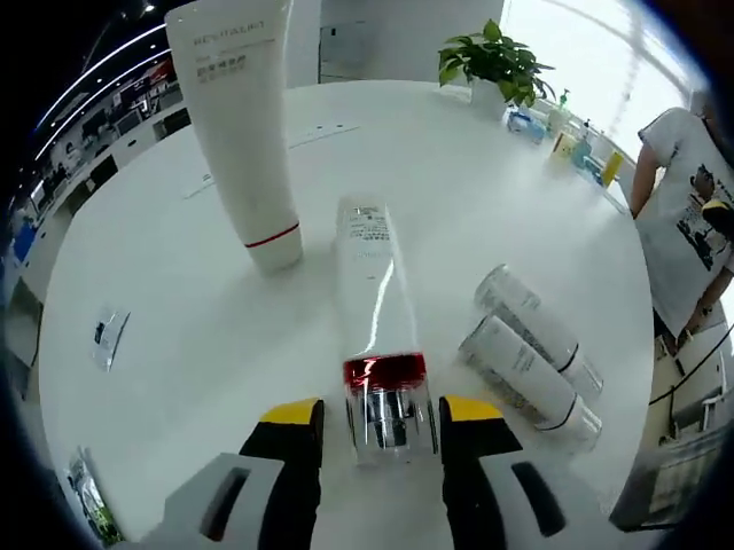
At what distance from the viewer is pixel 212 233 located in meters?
0.185

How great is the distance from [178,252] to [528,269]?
0.327 metres

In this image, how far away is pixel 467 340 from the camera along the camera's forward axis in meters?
0.130

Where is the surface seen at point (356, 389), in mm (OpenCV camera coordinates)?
(-10, 44, 101)

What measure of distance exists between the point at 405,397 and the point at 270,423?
0.058 metres

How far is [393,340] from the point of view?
10.8 centimetres

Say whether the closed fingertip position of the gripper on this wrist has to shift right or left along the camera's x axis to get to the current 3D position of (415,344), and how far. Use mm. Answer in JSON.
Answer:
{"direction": "right", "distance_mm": 20}

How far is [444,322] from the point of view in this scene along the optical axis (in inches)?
6.10

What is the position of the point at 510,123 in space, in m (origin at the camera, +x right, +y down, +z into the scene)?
(0.381, -0.477, 0.492)

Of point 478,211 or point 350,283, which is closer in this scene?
point 350,283

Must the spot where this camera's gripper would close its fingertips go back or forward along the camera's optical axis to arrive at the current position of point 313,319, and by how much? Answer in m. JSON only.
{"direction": "forward", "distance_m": 0.024}

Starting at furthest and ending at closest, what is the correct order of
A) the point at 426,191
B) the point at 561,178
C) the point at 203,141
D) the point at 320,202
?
the point at 561,178, the point at 426,191, the point at 320,202, the point at 203,141

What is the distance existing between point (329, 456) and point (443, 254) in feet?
0.534

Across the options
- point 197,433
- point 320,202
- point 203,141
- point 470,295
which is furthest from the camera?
point 320,202

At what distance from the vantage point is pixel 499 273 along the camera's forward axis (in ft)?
0.482

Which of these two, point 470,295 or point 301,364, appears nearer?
point 301,364

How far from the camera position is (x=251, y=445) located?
6.3 cm

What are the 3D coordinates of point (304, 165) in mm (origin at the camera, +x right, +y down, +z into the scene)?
(-87, -148, 253)

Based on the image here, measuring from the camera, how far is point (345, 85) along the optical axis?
2.126 feet

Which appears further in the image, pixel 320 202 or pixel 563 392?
pixel 320 202

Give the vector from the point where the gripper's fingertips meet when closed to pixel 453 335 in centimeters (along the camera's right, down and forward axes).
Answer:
(5.2, -2.1, 2.6)

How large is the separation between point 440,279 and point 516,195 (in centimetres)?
20.1

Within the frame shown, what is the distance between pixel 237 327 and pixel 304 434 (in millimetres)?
98

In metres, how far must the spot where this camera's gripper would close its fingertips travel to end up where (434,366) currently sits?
0.039

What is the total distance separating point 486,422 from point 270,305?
5.59 inches

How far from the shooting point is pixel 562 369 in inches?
4.47

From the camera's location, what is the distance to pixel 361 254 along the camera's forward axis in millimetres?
134
